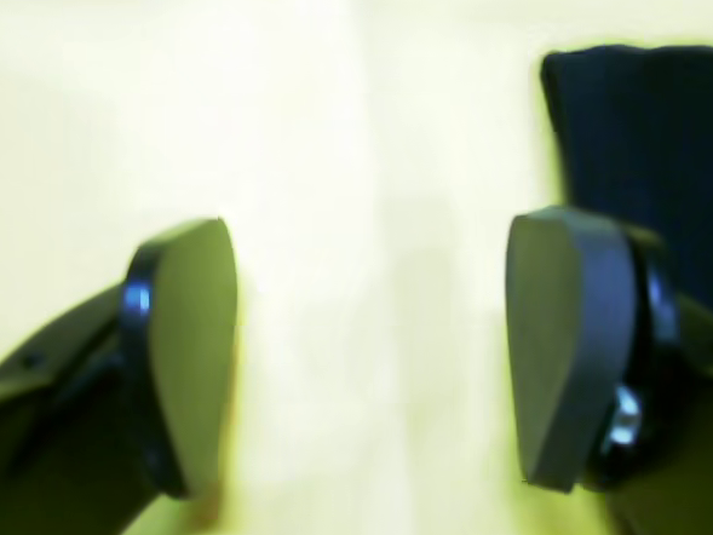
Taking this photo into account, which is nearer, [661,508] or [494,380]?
[661,508]

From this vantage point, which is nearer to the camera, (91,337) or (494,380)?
(91,337)

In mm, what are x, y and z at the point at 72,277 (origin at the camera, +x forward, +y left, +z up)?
(140, 59, -2)

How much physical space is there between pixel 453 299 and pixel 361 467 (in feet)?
0.15

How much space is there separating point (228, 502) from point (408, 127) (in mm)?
97

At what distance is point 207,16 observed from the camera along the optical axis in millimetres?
159

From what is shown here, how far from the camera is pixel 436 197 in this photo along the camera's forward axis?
0.531 ft

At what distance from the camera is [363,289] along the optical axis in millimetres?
153

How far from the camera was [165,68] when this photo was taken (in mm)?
154

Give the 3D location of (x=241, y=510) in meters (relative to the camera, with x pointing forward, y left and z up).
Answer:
(0.138, 0.024, -0.052)

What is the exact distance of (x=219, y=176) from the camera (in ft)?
0.50

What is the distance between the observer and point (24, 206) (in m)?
0.14

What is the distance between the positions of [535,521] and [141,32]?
0.478ft

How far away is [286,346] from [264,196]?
0.04m

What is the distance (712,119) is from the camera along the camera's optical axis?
0.17 meters

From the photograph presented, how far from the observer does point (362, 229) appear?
156 mm

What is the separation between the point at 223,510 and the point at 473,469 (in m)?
0.06

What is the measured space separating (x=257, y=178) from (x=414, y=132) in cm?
4.1

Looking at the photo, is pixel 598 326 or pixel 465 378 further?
pixel 465 378

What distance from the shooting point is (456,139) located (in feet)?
0.55

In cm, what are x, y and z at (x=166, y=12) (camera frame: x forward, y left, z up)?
(15.7, 4.4, 5.9)
